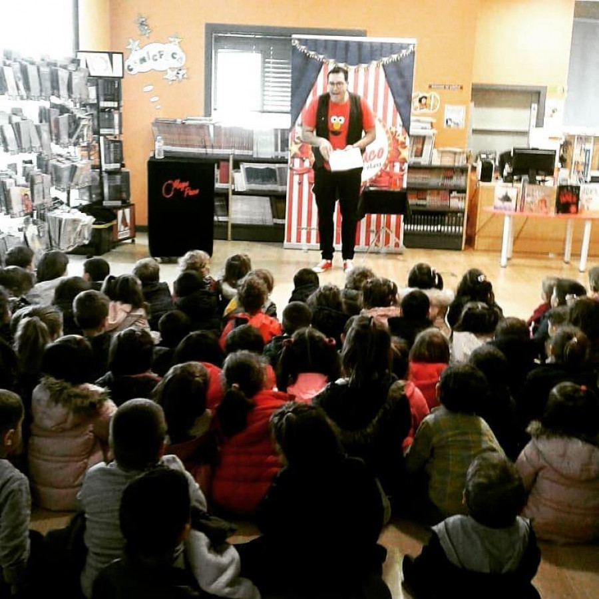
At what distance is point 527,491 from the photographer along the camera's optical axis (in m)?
2.67

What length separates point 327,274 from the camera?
710 centimetres

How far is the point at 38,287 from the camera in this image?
4.09m

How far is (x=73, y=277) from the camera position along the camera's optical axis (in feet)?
12.6

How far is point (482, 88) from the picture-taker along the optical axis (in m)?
9.57

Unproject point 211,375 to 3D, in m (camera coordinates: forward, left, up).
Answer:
(2.87, 0.32, -0.27)

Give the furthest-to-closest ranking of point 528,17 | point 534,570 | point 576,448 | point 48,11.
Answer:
point 528,17, point 48,11, point 576,448, point 534,570

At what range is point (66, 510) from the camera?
9.00 ft

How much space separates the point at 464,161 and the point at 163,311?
5533 mm

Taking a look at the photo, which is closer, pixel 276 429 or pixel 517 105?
pixel 276 429

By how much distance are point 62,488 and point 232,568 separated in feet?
3.02

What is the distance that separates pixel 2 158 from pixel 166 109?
341cm

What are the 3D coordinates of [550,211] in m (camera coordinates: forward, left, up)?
(7.72, -2.42, 0.85)

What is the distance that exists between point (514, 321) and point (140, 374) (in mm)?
1596

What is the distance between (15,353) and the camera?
288 cm

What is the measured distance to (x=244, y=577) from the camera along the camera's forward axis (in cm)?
225

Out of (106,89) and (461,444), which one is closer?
(461,444)

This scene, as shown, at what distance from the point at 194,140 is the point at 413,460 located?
22.0ft

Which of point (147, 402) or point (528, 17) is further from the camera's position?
point (528, 17)

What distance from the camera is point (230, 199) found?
28.8 ft

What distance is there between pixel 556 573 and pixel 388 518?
55 centimetres

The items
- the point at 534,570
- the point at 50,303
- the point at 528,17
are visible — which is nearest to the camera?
the point at 534,570

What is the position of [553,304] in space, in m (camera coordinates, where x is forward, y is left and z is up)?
(4.23, -1.34, -0.03)
